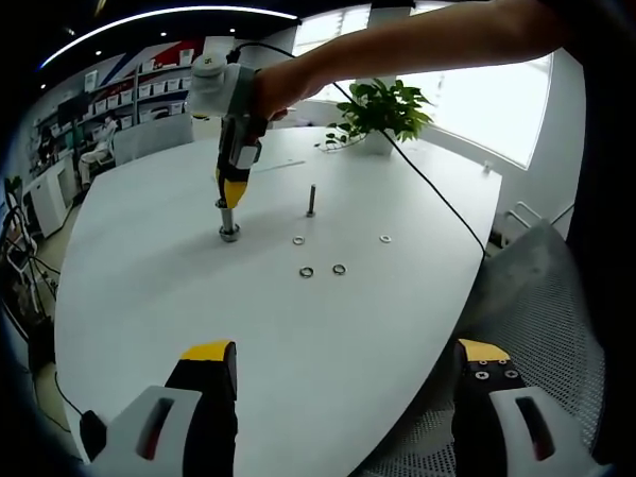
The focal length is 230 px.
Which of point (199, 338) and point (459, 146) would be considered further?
point (459, 146)

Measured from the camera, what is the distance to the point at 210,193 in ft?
1.496

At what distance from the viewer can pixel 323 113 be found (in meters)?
3.194

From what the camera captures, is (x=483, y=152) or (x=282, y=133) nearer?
(x=282, y=133)

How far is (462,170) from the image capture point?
41.40 inches

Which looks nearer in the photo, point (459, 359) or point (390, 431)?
point (459, 359)

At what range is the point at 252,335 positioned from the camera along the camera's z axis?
0.690 ft

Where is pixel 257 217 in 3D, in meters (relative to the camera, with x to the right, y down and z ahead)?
(-0.109, -0.039, 0.394)

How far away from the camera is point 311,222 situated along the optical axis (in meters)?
0.398

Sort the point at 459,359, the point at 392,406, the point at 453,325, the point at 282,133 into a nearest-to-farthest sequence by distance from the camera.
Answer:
the point at 459,359, the point at 392,406, the point at 453,325, the point at 282,133

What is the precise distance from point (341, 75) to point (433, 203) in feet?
1.505

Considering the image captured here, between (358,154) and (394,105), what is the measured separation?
0.275m

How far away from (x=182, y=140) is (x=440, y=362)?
1.222m

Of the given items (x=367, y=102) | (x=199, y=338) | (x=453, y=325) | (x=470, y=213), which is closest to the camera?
(x=199, y=338)

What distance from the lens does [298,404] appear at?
0.157m

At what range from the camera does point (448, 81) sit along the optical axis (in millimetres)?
1797

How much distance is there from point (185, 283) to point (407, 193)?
55.9cm

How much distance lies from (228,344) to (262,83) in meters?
0.260

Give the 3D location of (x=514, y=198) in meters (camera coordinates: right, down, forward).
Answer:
(2.062, -0.463, 1.676)

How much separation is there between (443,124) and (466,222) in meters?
2.301

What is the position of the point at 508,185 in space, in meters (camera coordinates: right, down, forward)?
(1.988, -0.597, 1.697)

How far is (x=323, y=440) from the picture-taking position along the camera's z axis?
0.130 meters

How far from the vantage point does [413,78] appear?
2.080 metres
